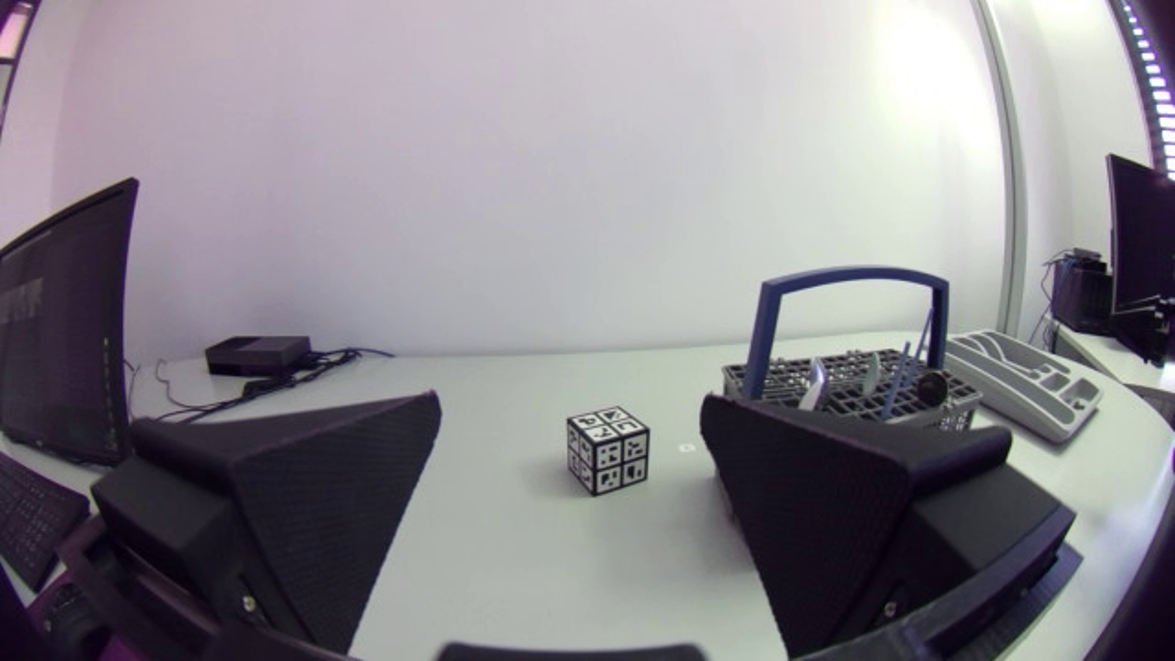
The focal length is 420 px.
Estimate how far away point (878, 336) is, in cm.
76.3
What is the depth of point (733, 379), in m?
0.330
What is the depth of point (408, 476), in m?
0.083
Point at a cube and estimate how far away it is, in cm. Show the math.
Position in the image: (606, 432)
Endpoints: (568, 450), (649, 450)
Apparent size = 649 − 568 = 81 px
True size ≈ 7.8 cm
Distance from the camera = focal length × true size ÷ apparent size = 420 × 7.8 ÷ 81 = 40.4 cm
